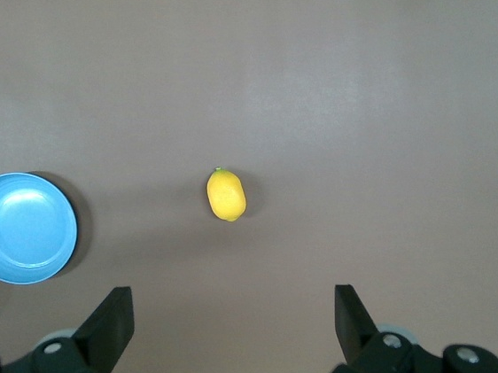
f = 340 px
- how far in front of the tool tip is the lemon, along the approach
1) 173.5 centimetres 2) 38.9 centimetres 3) 82.1 centimetres 4) 366.6 centimetres
- 2) 38.9 centimetres
- Would the gripper have to move left or right to meet the lemon?
1) left 2) right
- 1) left
